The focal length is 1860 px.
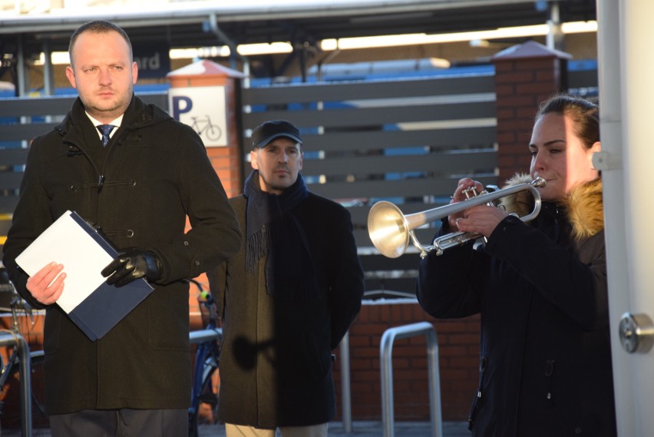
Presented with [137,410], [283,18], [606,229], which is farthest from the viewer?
[283,18]

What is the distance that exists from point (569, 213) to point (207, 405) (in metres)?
9.63

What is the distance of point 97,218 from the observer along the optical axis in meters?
5.78

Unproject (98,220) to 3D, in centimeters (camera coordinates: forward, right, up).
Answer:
(577, -71, -1)

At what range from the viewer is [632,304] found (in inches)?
141

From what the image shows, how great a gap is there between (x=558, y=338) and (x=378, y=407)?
378 inches

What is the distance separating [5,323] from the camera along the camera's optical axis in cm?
1552

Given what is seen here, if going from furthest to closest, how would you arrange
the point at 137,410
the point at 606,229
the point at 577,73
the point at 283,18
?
1. the point at 283,18
2. the point at 577,73
3. the point at 137,410
4. the point at 606,229

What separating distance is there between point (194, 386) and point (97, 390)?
742 cm

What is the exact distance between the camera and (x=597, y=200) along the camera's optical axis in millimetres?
5698

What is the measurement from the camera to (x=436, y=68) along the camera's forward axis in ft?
75.3

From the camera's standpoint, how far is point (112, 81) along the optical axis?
5.88 meters

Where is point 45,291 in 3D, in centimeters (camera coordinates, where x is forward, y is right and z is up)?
(558, -84, -22)

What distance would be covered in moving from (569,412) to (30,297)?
1692 mm

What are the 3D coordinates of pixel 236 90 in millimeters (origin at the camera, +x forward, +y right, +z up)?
(15978, -774, 1101)

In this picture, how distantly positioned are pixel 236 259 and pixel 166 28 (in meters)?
14.0

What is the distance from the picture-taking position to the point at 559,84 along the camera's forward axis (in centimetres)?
1511

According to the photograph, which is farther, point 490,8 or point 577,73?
point 490,8

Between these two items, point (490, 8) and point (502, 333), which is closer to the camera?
point (502, 333)

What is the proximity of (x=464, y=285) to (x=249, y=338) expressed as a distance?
271 centimetres

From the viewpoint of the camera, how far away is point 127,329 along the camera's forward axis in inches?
224

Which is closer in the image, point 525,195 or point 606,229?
point 606,229

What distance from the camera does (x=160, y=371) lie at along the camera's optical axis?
225 inches
